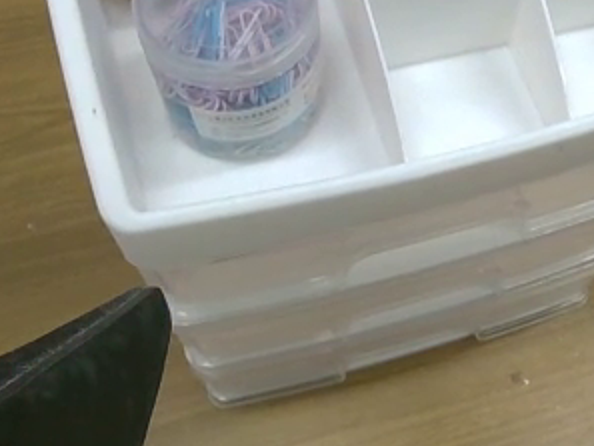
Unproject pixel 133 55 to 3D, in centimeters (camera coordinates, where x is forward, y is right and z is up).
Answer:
(30.7, -6.1, 6.4)

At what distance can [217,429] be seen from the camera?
452mm

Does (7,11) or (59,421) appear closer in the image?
(59,421)

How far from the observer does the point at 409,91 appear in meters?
0.299

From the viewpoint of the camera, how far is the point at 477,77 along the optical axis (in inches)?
11.83

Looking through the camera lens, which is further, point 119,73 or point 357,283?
point 357,283

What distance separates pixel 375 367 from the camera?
462mm

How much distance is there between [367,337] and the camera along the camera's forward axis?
40.8 cm

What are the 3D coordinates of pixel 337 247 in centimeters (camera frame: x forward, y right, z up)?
(30.4, 1.6, -0.9)

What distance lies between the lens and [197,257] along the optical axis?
0.281 meters

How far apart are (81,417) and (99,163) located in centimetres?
14.4

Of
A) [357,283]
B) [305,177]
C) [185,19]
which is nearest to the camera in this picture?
[185,19]

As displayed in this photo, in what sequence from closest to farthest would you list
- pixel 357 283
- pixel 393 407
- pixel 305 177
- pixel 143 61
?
1. pixel 305 177
2. pixel 143 61
3. pixel 357 283
4. pixel 393 407

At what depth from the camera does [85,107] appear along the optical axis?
0.252 m

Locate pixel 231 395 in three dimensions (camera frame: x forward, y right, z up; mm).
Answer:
(443, -35, -94)

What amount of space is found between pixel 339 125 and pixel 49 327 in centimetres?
26.8

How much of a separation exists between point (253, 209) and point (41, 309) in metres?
0.275

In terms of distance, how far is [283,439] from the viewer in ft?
1.468

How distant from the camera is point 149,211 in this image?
279 millimetres

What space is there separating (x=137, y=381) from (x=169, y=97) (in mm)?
149

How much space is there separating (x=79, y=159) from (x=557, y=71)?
1.155ft

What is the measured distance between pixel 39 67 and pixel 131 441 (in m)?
0.477

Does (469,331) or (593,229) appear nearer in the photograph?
(593,229)
